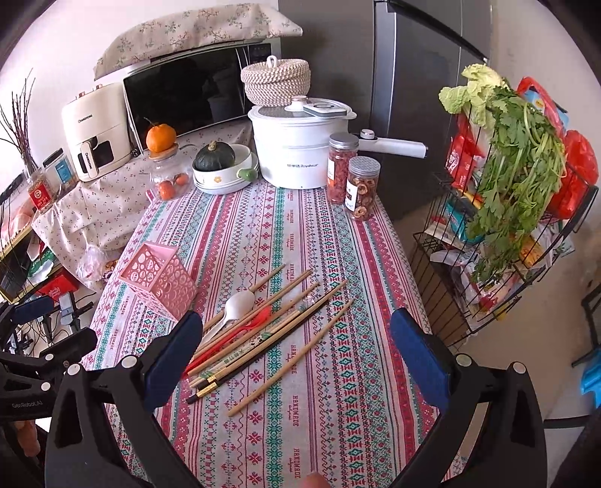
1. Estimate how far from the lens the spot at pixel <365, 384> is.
9.5 in
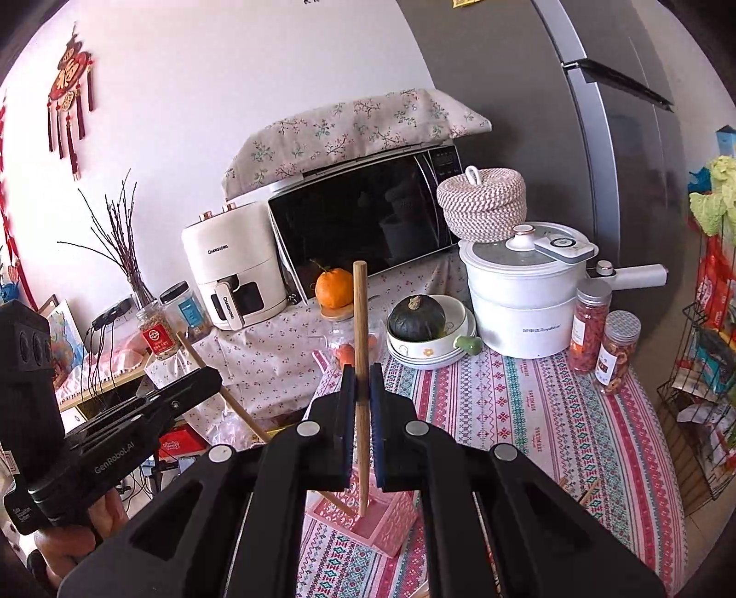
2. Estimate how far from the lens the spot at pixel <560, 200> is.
20.2 in
